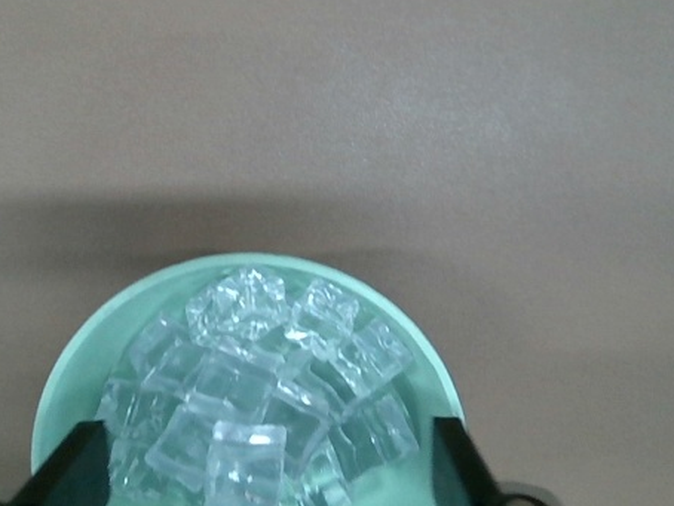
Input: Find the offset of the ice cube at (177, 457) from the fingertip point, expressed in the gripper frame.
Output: left: 0.035 m, down: 0.027 m and forward: 0.035 m
